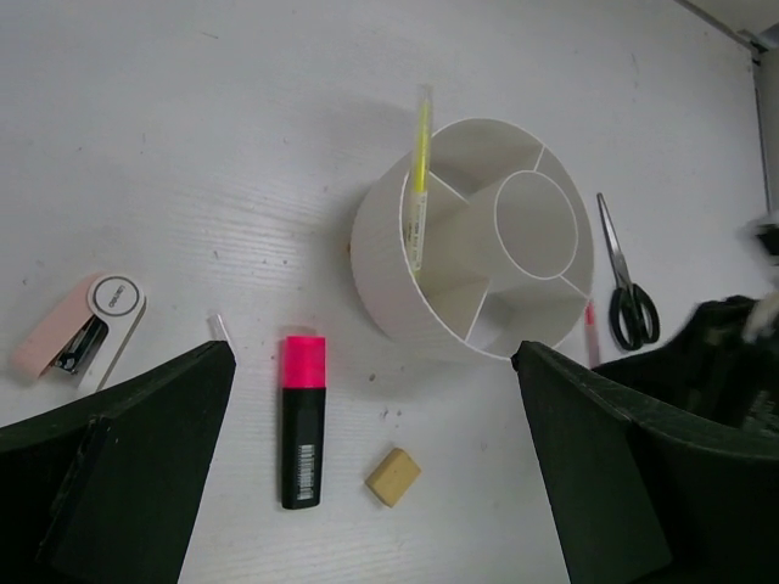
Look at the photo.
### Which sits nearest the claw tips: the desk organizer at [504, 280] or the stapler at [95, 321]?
desk organizer

